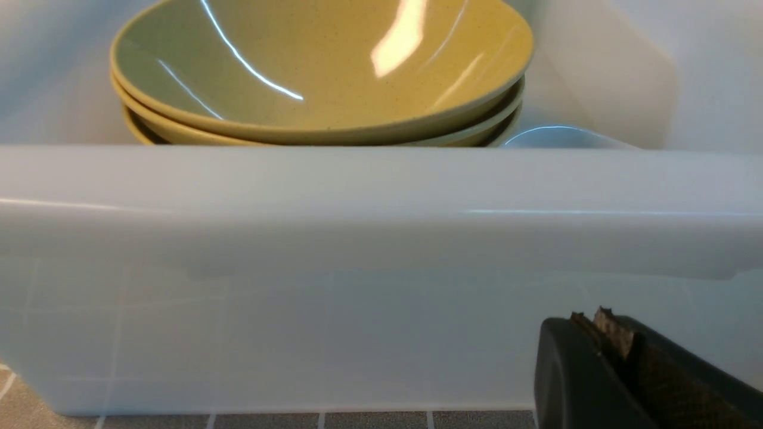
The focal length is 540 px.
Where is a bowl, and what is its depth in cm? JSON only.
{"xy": [287, 72], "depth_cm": 37.5}
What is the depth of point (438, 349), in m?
0.196
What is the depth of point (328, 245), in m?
0.141
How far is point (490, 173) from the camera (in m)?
0.141
